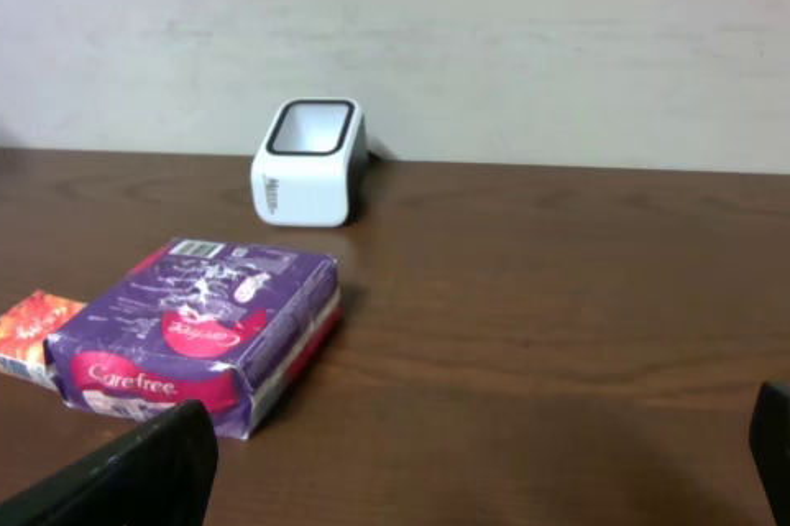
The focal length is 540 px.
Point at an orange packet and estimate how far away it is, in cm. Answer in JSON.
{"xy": [4, 346], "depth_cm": 31.1}
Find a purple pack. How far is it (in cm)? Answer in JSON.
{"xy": [204, 331], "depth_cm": 28.1}
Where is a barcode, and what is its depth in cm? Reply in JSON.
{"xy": [192, 247], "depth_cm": 35.2}
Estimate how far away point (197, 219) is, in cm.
50.8
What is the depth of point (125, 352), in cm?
27.0
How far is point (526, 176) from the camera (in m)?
0.582
